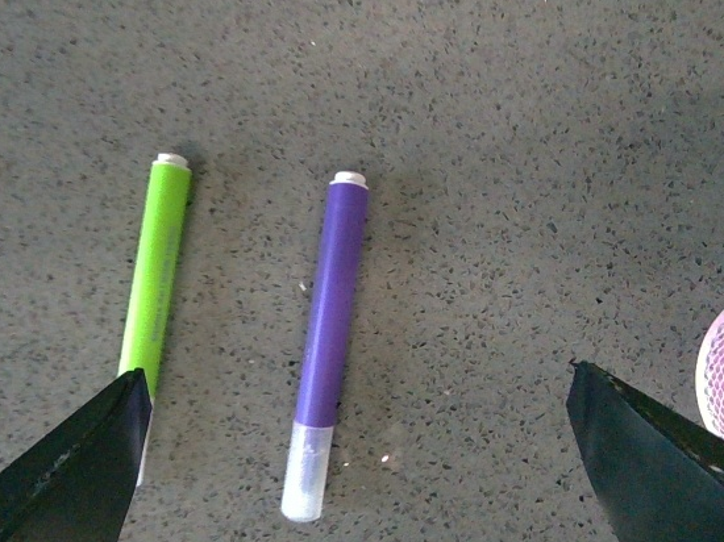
### Measure the sideways offset of the purple pen at (316, 416) from the jaws. Give it in meters.
left 0.004 m

### If the gripper moves 0.1 m in the direction it points, is it still short of the purple pen at (316, 416), or not?
no

### Does the robot need to move its hand up or down, as its camera sees things, to point at the purple pen at (316, 416)?
down

